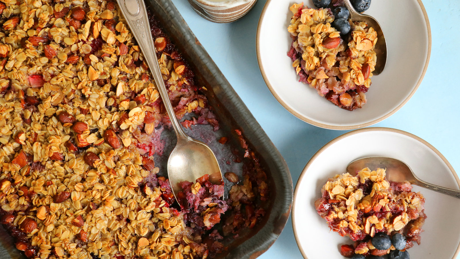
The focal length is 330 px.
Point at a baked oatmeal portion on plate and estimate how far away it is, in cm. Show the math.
Location: (371, 211)
Endpoints: (316, 200), (423, 223)
Size in the image = √((423 − 316)² + (223 − 200)²) = 109 px
Physical size ≈ 9.2 cm
Depth = focal length × physical size / size in the image = 330 × 9.2 / 109 = 27.9 cm
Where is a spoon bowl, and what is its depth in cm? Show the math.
Location: (192, 163)
Endpoints: (168, 163), (218, 164)
Size in the image = √((218 − 168)² + (164 − 163)²) = 50 px
Physical size ≈ 4.4 cm
Depth = focal length × physical size / size in the image = 330 × 4.4 / 50 = 29.0 cm
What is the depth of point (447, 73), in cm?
31.4
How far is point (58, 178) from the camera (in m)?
0.26
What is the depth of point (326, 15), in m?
0.29
